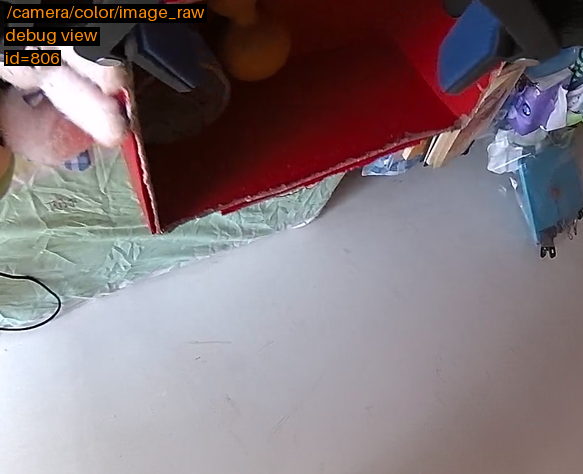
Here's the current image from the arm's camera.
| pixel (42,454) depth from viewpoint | 53.3cm |
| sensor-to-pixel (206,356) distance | 66.3cm |
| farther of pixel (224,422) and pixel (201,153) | pixel (224,422) |
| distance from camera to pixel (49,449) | 54.0cm |
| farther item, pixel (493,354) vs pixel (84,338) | pixel (493,354) |
